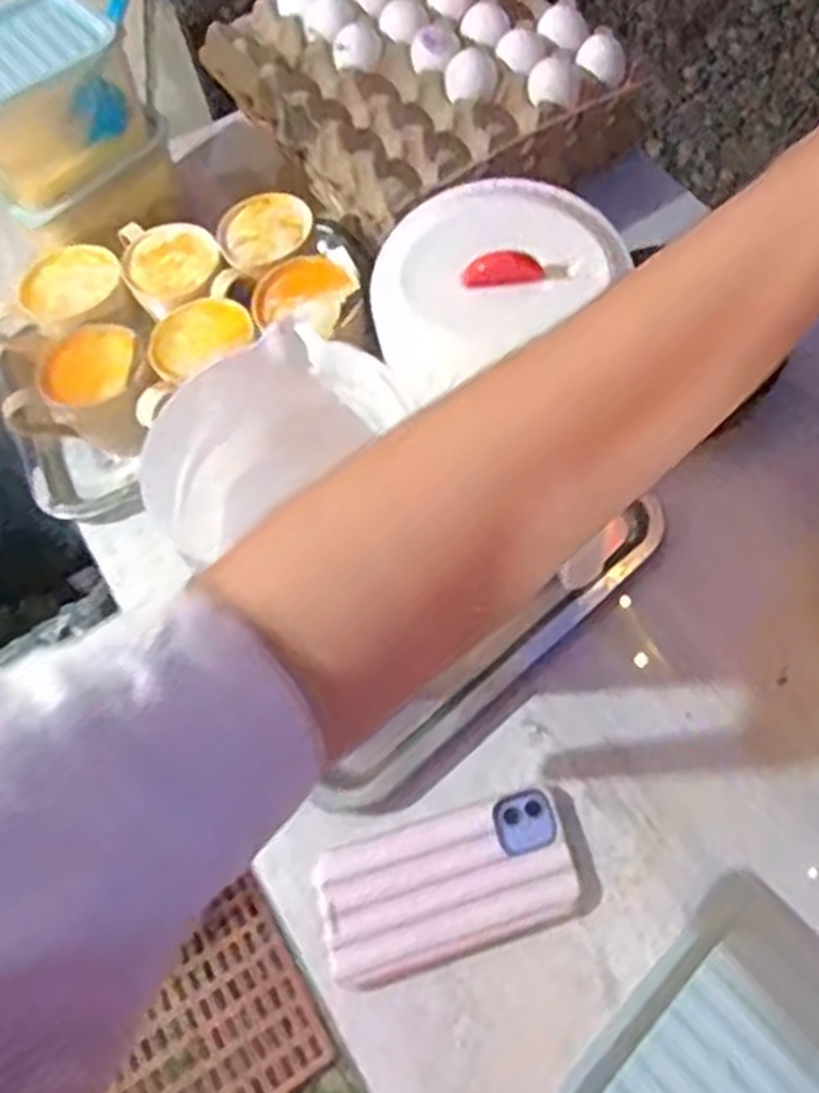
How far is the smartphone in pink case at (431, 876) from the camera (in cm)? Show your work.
Edges: (322, 932), (571, 848)
Actual size ≈ 15.7 cm
Size in pixels = √((571 − 322)² + (932 − 848)²) = 263 px
Focal length ≈ 960 px
Depth = focal length × actual size ÷ size in pixels = 960 × 15.7 ÷ 263 = 57.3 cm
